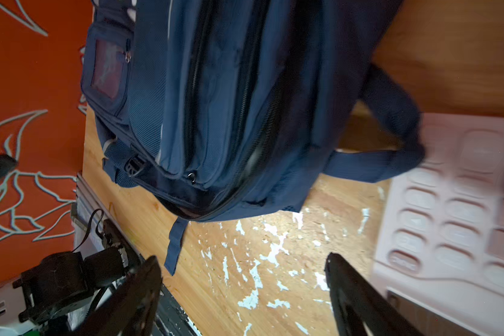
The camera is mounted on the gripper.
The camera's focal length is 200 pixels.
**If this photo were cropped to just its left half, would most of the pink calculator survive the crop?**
No.

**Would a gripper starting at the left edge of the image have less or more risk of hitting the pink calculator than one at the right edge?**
Less.

